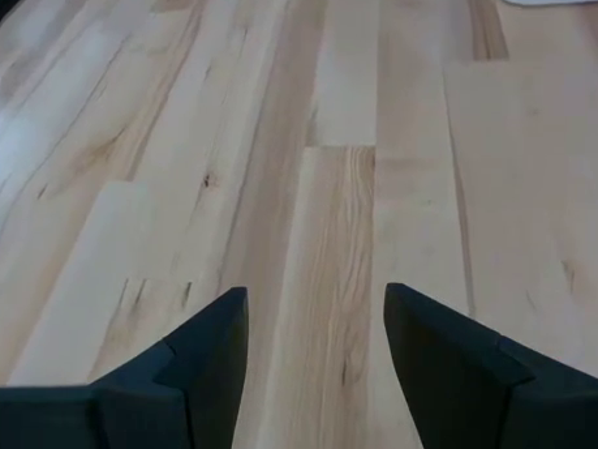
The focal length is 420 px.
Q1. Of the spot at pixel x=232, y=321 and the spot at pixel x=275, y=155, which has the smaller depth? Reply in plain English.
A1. Looking at the spot at pixel x=232, y=321 and the spot at pixel x=275, y=155, the camera sits closer to the spot at pixel x=232, y=321.

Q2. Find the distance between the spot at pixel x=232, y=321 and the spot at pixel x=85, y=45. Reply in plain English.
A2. The segment joining the spot at pixel x=232, y=321 and the spot at pixel x=85, y=45 has a length of 423 millimeters.

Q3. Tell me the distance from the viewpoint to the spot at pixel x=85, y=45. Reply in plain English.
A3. Seen from the camera, the spot at pixel x=85, y=45 lies at a depth of 403 millimeters.

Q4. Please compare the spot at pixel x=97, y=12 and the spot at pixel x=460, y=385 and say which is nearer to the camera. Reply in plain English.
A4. Between the spot at pixel x=97, y=12 and the spot at pixel x=460, y=385, the one closer to the camera is the spot at pixel x=460, y=385.

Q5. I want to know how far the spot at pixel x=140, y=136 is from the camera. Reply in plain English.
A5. The spot at pixel x=140, y=136 is at a depth of 307 millimeters.

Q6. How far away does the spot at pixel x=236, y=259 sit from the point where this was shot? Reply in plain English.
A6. Seen from the camera, the spot at pixel x=236, y=259 lies at a depth of 230 millimeters.

